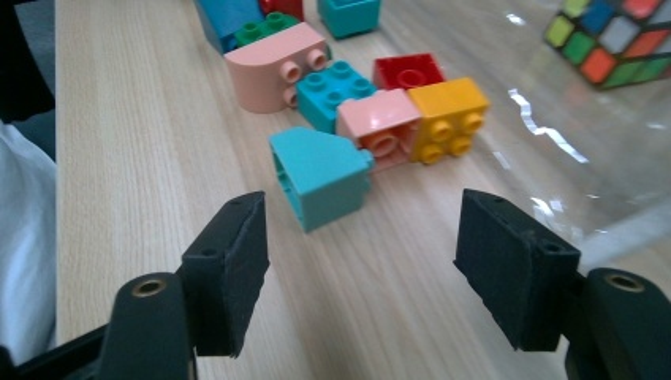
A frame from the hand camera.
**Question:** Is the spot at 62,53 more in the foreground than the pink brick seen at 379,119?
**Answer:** No

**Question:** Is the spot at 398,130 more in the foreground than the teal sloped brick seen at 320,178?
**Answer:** No

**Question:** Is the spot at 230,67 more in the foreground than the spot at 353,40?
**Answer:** Yes

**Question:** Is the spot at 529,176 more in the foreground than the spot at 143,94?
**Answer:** Yes

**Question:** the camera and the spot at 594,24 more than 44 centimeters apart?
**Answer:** No

